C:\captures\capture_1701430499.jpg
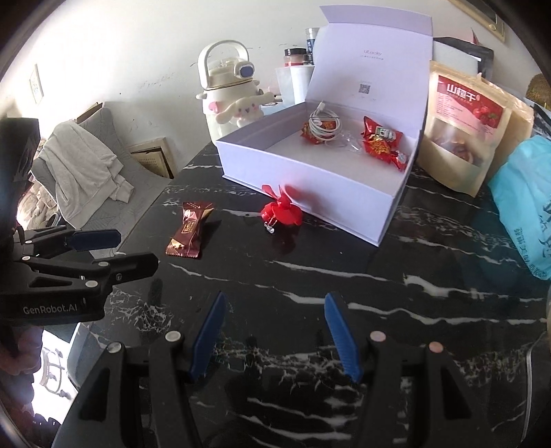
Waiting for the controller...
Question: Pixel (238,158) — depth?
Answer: 23.5cm

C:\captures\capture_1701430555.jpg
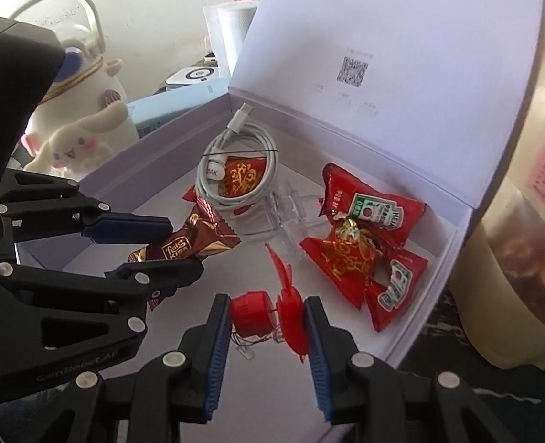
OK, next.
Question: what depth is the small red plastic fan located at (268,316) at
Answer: 10.9cm

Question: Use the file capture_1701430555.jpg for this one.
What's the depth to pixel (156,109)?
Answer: 29.2cm

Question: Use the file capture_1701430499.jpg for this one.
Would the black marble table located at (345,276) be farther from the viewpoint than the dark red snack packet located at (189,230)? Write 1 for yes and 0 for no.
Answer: 0

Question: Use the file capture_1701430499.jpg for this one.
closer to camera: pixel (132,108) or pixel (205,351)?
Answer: pixel (205,351)

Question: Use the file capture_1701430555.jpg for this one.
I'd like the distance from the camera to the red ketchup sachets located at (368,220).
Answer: 17.1cm

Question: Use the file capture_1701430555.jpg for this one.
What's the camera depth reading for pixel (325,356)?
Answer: 8.0cm

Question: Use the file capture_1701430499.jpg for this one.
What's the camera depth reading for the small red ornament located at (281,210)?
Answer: 19.1cm

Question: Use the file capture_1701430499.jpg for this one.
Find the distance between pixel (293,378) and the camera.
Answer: 12.2cm

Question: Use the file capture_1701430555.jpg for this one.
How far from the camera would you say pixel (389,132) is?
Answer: 16.8cm

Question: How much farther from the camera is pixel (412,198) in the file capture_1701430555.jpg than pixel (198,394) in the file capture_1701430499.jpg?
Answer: 5.7cm

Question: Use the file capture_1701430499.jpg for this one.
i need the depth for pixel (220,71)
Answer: 23.0cm

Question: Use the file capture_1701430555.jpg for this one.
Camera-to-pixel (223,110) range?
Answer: 24.8cm

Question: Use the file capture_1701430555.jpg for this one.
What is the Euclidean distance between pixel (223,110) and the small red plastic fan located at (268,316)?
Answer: 19.9cm

